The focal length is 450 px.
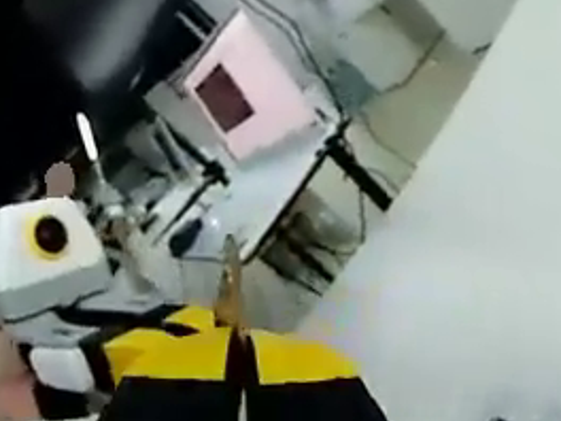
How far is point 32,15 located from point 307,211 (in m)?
1.586

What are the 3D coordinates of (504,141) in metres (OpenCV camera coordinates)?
(0.292, -0.079, 0.530)

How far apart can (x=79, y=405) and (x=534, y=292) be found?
0.348m

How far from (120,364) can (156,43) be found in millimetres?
636

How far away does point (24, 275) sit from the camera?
21.7 centimetres

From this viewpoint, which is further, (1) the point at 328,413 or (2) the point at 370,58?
(2) the point at 370,58

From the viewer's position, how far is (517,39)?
0.688m

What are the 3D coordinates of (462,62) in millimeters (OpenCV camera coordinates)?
(1329, -1012, 2938)

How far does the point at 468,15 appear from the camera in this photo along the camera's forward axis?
8.357ft

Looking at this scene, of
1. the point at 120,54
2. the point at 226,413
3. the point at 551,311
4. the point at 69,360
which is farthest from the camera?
the point at 120,54

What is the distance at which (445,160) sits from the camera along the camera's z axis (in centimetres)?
62.8

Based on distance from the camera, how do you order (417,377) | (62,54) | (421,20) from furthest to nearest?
1. (421,20)
2. (62,54)
3. (417,377)

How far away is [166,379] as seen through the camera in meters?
0.087

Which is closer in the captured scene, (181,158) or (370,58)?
(181,158)

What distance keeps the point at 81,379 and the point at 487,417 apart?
0.271 metres

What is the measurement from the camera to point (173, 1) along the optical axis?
0.572 m

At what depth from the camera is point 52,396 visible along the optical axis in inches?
9.57

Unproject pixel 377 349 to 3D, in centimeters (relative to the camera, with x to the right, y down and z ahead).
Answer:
(10.1, 14.7, 44.8)

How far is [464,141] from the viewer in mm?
621

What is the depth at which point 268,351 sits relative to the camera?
3.98 inches

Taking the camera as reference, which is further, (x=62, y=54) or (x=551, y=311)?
(x=62, y=54)

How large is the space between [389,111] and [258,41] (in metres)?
2.976

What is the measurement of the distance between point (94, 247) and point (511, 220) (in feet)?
1.266
